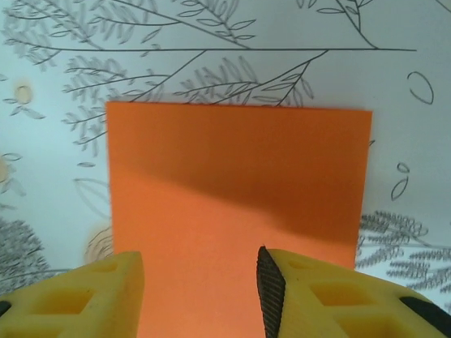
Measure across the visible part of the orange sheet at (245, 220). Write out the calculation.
Real size: about 9.5 cm
Edge pixels: (113, 220), (358, 220)
Size in pixels = 358 - 113 = 245 px
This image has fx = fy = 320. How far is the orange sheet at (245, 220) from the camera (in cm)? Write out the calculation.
Depth = focal length * real size / size in pixels = 320 * 9.5 / 245 = 12.4 cm
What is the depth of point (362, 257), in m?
0.107
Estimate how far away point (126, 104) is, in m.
0.124
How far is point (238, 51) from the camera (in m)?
0.108
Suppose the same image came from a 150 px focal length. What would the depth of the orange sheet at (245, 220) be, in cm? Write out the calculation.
Depth = focal length * real size / size in pixels = 150 * 9.5 / 245 = 5.8 cm
